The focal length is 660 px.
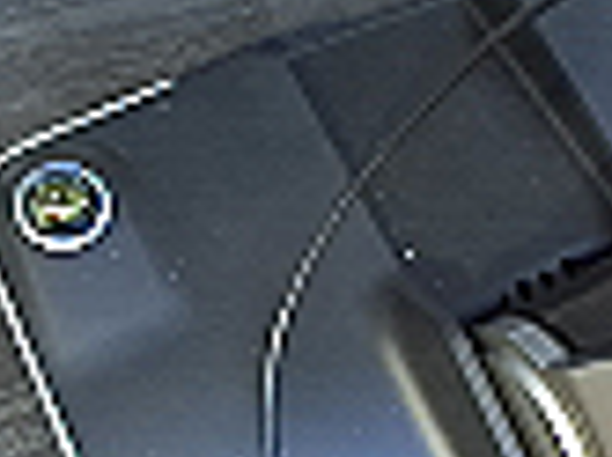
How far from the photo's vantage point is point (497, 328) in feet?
1.219

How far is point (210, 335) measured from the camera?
0.411 metres

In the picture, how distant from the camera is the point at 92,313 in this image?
41.0 cm

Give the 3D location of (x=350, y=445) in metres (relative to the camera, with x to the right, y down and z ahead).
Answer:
(0.027, 0.132, 0.391)

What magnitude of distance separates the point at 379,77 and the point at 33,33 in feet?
1.329

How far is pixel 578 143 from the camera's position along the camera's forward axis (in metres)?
0.502

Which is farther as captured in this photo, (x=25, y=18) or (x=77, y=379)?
(x=25, y=18)

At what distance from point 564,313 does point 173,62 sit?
538mm

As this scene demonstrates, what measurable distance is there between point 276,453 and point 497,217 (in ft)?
0.763

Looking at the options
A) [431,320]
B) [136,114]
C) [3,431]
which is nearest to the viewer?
[431,320]

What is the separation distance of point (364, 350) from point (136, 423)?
14.3 centimetres

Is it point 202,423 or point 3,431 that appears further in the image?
point 3,431

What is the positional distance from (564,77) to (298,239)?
0.805ft

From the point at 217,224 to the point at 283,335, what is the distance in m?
0.084

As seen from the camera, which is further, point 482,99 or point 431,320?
point 482,99

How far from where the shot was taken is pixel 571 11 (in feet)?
1.699

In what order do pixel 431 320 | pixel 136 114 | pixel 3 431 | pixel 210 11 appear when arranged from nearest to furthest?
pixel 431 320, pixel 136 114, pixel 3 431, pixel 210 11

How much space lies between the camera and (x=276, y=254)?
431mm

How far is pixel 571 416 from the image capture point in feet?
1.023

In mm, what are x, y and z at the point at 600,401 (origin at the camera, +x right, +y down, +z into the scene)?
(136, 80, 289)

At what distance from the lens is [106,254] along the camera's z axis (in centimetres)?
42.2

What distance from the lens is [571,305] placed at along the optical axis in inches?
14.11

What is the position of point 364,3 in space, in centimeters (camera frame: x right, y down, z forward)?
(7.2, -26.6, 80.3)
